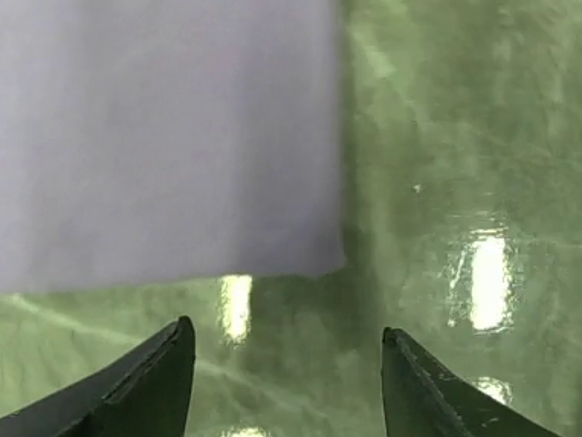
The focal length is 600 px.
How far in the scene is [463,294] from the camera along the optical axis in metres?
0.193

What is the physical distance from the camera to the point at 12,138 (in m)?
0.208

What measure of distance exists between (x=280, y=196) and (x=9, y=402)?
0.121 m

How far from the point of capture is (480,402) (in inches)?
3.65

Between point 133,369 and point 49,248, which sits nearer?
point 133,369

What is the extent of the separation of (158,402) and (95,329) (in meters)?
0.102

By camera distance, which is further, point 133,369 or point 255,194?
point 255,194

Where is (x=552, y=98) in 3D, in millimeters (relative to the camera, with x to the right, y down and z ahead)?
(83, -38, 190)

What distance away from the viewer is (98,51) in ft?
0.673

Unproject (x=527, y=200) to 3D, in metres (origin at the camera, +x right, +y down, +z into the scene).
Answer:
(0.076, -0.006, 0.191)

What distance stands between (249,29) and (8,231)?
0.351 feet

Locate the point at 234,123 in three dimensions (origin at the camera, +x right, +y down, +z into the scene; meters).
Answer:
(-0.018, -0.031, 0.201)

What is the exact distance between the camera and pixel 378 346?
0.644ft

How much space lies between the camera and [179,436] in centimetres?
13.2

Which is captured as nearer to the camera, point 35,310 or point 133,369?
point 133,369

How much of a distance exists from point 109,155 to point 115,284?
44 mm

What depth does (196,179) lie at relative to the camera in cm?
20.2

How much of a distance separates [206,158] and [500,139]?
9.6 centimetres

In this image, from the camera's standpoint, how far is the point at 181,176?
0.203m

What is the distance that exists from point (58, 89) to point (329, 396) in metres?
0.138

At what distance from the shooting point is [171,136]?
203mm
